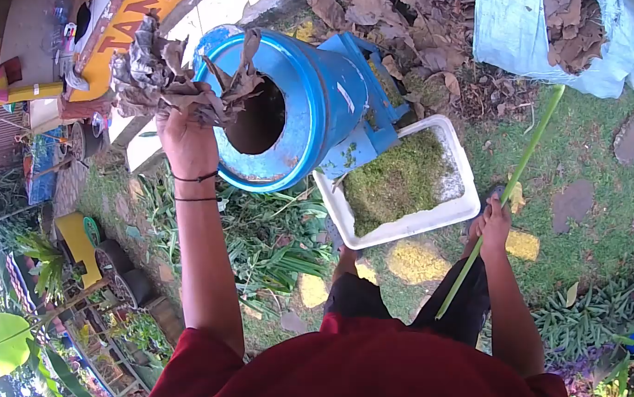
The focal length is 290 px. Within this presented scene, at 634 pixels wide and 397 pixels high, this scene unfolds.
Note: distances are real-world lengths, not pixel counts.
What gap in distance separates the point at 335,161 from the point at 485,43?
0.592 metres

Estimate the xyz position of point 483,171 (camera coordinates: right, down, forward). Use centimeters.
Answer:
(71.0, -11.0, 106.3)

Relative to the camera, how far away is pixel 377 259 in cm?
143.3

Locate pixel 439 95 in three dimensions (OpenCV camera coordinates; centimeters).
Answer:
(48.5, -40.9, 100.7)

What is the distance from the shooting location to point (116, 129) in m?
1.761

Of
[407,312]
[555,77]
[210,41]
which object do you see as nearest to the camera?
[555,77]

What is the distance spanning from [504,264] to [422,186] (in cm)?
76.8

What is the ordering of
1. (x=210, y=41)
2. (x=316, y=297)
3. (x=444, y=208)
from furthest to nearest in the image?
(x=316, y=297)
(x=444, y=208)
(x=210, y=41)

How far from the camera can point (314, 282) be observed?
1.647 metres

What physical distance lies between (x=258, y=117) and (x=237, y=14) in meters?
0.773

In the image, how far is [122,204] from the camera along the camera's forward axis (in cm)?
249.5

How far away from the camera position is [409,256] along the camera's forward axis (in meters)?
1.355

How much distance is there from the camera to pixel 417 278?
1380mm

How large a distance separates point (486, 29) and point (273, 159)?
2.318 feet

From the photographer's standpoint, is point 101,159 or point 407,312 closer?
point 407,312

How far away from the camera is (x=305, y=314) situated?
1.760 m

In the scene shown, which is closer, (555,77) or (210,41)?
(555,77)

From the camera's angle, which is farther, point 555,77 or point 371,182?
point 371,182

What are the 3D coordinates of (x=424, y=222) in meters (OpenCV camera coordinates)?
(0.462, 0.105, 1.164)

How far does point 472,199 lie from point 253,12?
1.253 metres

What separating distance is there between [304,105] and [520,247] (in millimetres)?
1231

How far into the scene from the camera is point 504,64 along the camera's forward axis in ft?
2.394

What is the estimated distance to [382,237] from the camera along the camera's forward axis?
1278mm
